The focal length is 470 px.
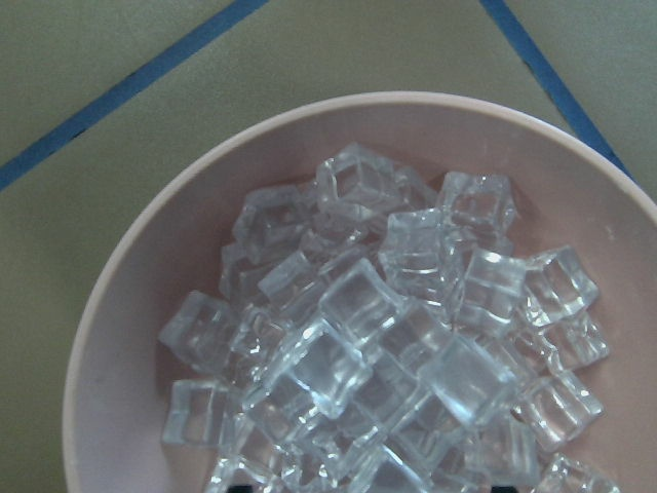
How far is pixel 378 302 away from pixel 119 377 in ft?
0.308

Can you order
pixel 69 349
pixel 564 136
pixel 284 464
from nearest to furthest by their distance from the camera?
pixel 564 136, pixel 284 464, pixel 69 349

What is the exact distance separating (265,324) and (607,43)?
0.220 meters

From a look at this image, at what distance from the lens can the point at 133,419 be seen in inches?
6.65

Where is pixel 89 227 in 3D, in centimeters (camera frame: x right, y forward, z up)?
(-12.2, 24.2, 0.9)

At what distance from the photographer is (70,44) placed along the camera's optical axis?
9.64 inches

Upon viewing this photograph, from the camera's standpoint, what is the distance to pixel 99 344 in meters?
0.147

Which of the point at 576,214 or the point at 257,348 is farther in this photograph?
the point at 257,348

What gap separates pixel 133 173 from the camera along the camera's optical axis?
0.243 m

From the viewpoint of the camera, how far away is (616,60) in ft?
0.786

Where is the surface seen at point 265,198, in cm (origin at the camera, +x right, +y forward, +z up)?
(-2.4, 18.0, 1.8)

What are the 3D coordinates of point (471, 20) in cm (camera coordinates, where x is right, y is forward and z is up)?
(7.2, 24.1, 11.5)

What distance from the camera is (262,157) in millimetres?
154

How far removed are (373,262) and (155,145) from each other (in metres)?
0.134

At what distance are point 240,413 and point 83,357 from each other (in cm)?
6.9

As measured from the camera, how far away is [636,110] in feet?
0.783

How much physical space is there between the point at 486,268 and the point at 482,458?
7.3 centimetres

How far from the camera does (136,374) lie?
0.557ft

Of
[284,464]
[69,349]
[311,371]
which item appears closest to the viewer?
[311,371]

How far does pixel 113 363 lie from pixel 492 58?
22.0 cm

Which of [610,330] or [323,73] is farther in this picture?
[323,73]

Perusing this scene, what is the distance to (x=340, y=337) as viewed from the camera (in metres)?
0.168

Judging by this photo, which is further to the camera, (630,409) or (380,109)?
(630,409)
